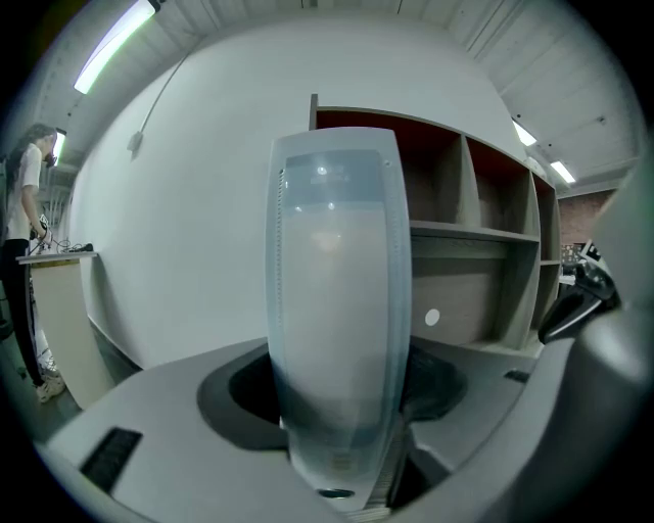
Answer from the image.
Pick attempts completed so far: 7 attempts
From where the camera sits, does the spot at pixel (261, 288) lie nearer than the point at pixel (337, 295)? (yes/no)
No.
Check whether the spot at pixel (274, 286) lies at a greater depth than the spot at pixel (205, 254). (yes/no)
No.
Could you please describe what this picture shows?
A fisheye view of a room with a tall, pale, rounded panel-like object in front, an open shelving unit against a white wall, and a person standing at a table on the left.
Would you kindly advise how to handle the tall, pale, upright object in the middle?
Hold it gently but firmly by its sides.
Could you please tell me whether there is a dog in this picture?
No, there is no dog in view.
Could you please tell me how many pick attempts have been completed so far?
7 attempts.
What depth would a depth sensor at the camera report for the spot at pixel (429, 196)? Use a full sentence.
Along the camera's viewing axis, the spot at pixel (429, 196) is 35.0cm out.
